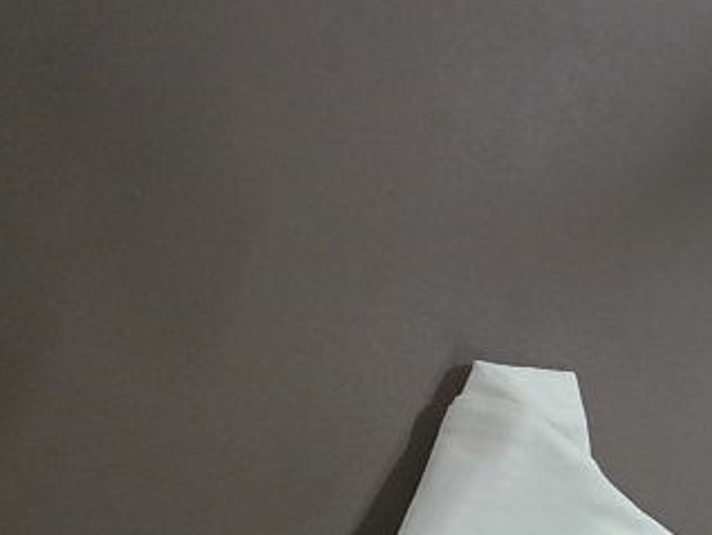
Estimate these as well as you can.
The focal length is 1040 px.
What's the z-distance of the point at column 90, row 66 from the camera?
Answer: 0.282 m
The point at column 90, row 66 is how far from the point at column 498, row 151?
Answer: 0.126 m
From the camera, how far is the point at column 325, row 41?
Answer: 0.314 m
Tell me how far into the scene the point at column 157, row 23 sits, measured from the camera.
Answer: 0.292 m
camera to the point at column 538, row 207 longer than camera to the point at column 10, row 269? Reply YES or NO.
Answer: YES
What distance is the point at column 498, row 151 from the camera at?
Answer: 0.333 m
